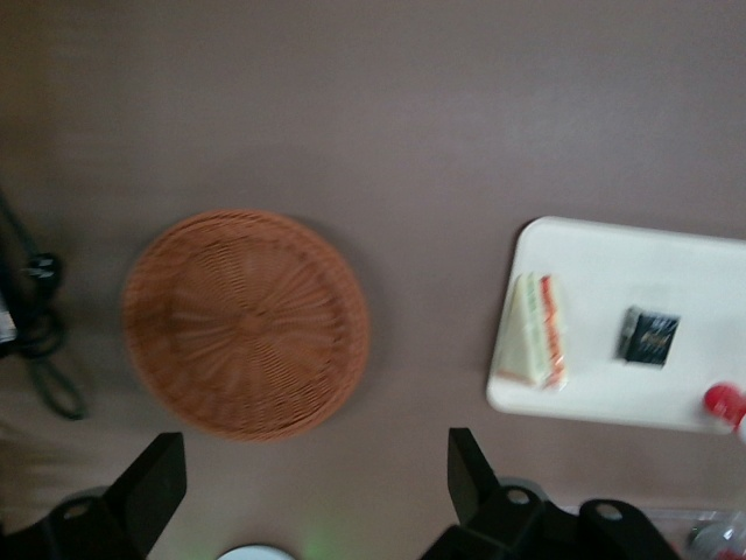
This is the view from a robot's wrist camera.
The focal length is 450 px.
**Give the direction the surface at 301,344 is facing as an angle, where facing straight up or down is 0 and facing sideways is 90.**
around 0 deg

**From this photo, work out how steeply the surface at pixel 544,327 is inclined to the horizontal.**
around 26 deg

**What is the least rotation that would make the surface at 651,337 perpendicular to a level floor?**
around 88 deg

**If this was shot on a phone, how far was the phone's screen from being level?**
around 14 deg

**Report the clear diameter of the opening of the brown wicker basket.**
around 27.4 cm

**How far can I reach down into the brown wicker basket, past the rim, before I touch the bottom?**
around 4.4 cm

